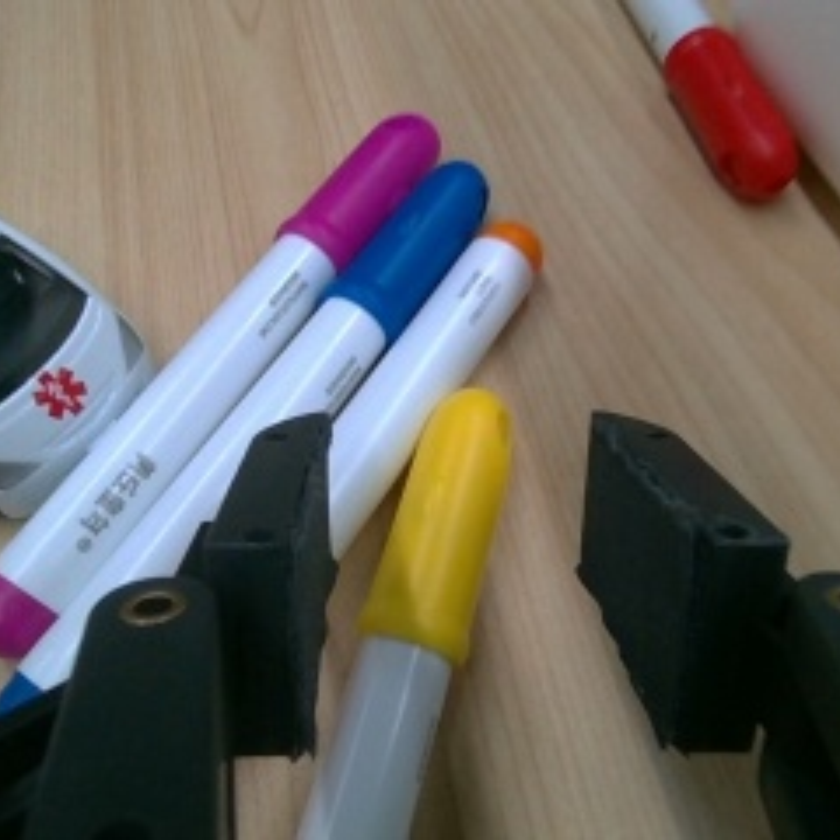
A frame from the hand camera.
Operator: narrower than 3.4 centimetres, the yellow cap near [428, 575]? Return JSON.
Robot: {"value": true}
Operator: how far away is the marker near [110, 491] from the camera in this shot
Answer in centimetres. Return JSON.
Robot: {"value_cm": 12}
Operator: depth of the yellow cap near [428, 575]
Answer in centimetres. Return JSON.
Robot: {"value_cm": 11}
